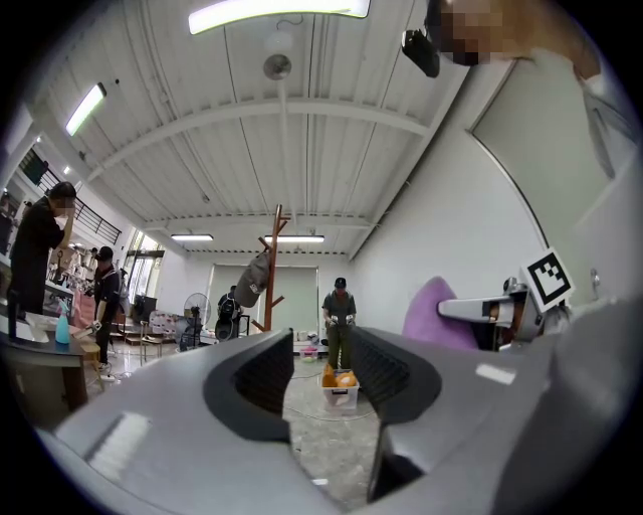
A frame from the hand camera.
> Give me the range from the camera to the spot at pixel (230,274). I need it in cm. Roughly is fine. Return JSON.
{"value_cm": 413}
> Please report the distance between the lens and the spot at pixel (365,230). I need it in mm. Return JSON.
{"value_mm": 3120}
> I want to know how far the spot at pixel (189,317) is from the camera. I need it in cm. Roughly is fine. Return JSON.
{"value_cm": 265}
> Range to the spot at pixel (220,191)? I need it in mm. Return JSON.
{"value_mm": 2042}
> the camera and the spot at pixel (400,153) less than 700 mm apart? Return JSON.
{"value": false}
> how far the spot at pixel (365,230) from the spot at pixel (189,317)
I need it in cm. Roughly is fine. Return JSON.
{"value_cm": 444}
